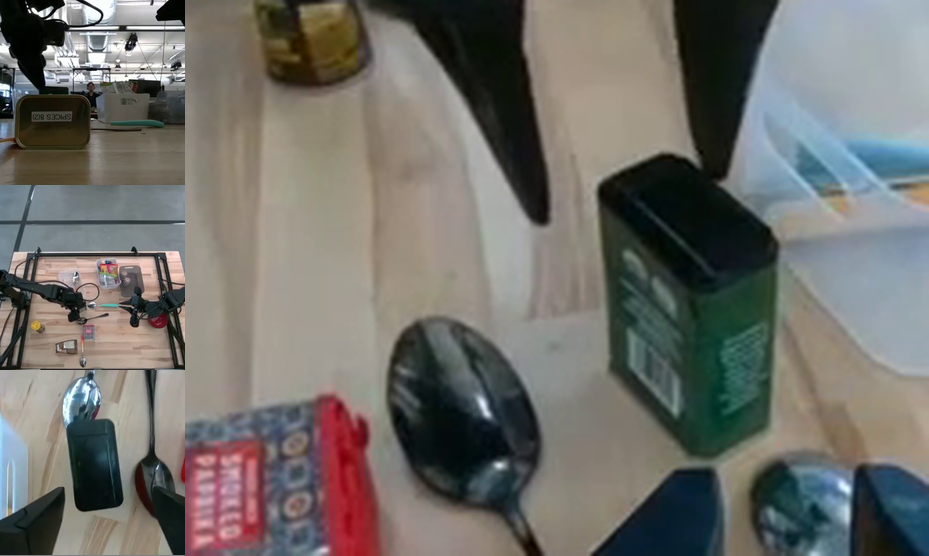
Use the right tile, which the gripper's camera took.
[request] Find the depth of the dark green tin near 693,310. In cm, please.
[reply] around 33.1 cm
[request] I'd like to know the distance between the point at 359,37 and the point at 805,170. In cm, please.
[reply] around 21.8 cm
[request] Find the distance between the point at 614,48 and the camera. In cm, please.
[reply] around 56.8 cm
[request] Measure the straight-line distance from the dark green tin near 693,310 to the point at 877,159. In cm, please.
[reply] around 16.5 cm
